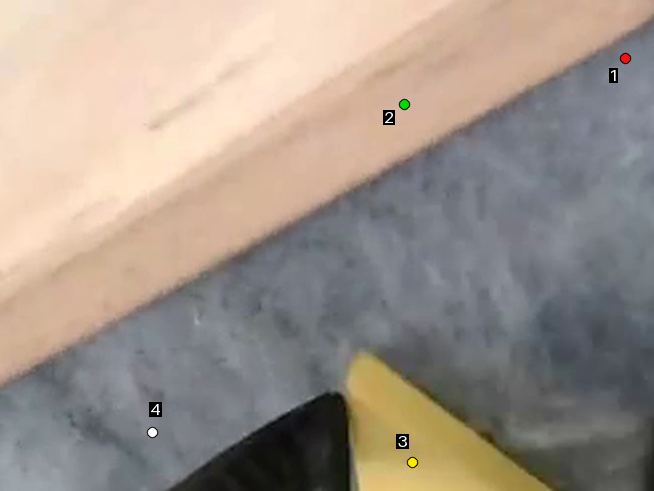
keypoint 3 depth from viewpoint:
131 millimeters
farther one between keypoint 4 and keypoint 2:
keypoint 4
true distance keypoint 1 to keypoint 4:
88 millimeters
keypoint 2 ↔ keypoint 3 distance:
56 millimeters
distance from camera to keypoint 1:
99 millimeters
